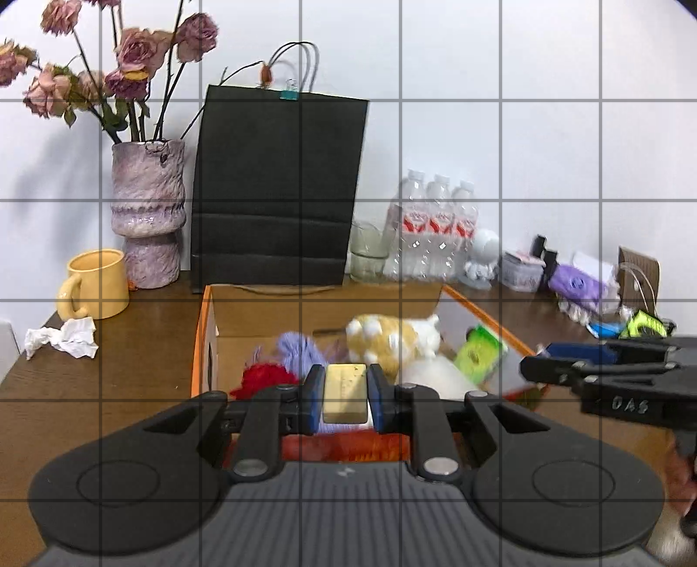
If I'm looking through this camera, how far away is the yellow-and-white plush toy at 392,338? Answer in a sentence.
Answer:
The camera is separated from the yellow-and-white plush toy at 392,338 by 308 millimetres.
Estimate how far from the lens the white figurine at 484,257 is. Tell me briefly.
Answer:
The depth of the white figurine at 484,257 is 687 millimetres.
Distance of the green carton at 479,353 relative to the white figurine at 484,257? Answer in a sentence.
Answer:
A straight line from the white figurine at 484,257 to the green carton at 479,353 would be 394 millimetres long.
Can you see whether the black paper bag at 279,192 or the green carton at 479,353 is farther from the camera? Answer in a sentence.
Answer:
Of the black paper bag at 279,192 and the green carton at 479,353, the more remote from the camera is the black paper bag.
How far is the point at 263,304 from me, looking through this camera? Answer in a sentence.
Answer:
Along the camera's viewing axis, the point at 263,304 is 389 millimetres out.
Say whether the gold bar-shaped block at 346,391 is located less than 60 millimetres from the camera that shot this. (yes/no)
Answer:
no
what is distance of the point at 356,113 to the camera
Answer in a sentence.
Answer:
From the lens, the point at 356,113 is about 444 millimetres away.
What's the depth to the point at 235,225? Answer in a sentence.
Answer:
Looking through the camera, the point at 235,225 is about 473 millimetres away.
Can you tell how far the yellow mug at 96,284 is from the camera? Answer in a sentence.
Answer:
The yellow mug at 96,284 lies at roughly 348 millimetres from the camera.
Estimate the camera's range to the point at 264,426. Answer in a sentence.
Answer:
The distance from the camera to the point at 264,426 is 75 millimetres.
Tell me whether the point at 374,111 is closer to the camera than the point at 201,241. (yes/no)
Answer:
no
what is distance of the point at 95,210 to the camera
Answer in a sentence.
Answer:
The range from the camera to the point at 95,210 is 482 millimetres.
